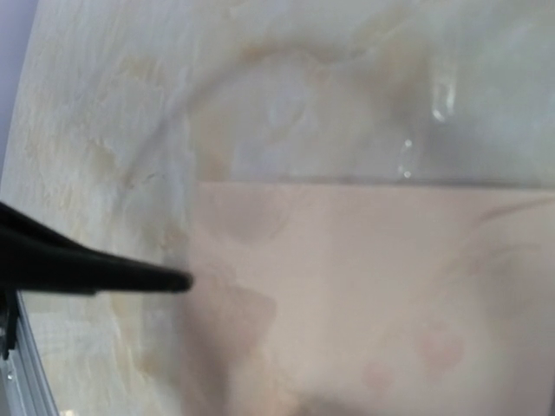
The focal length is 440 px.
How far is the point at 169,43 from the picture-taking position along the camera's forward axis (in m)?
0.178

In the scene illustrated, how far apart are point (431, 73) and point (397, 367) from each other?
5.9 cm

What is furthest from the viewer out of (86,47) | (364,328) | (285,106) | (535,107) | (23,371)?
(23,371)

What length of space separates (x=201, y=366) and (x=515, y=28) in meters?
0.126

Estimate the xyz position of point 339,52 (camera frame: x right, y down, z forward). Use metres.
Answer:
(0.016, -0.038, 0.104)

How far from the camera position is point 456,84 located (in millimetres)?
80

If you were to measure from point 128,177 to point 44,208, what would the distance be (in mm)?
176

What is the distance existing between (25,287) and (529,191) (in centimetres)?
9.3

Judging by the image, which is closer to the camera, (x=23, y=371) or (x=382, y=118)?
(x=382, y=118)

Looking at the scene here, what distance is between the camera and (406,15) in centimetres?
9.0

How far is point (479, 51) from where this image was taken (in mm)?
76

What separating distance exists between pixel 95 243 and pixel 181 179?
0.095 meters

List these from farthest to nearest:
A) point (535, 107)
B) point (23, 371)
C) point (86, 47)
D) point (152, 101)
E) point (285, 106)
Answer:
point (23, 371) → point (86, 47) → point (152, 101) → point (285, 106) → point (535, 107)

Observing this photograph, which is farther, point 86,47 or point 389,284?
point 86,47

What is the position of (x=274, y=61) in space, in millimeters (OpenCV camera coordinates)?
(0, -42, 123)

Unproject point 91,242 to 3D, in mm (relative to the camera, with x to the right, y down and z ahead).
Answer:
(-98, 18, 229)

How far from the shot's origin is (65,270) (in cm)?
8.1

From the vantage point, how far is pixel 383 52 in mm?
94

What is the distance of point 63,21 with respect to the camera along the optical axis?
14.30 inches

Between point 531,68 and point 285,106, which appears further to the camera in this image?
point 285,106

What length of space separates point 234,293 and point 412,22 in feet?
0.279

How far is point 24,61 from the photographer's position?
0.532m

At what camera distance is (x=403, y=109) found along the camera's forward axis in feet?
0.291
